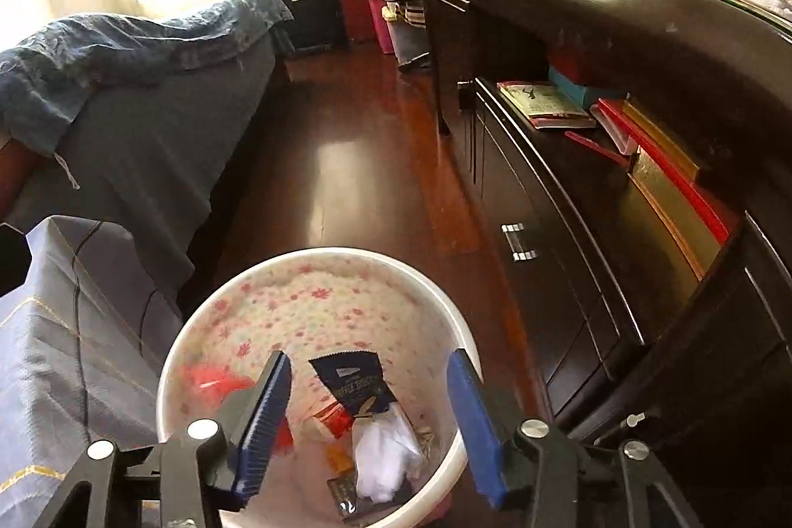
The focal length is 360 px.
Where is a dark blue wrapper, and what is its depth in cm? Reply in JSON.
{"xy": [352, 385], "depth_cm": 39.3}
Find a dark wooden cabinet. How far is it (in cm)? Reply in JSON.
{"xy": [610, 213], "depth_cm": 34.7}
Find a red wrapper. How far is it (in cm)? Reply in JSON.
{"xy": [213, 379], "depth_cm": 26.8}
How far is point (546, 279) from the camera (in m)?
0.467
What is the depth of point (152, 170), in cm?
63.1
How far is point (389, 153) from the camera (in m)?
1.171
